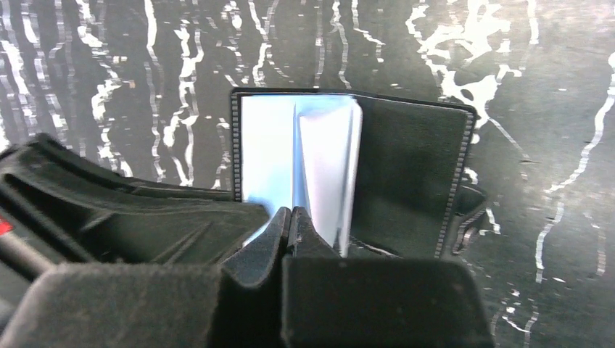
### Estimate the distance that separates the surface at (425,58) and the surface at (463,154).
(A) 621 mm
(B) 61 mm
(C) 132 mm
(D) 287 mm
(B)

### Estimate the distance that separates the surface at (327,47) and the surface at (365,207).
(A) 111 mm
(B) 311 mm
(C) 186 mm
(A)

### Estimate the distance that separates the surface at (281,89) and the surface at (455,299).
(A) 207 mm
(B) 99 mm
(A)

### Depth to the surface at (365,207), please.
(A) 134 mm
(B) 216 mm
(B)

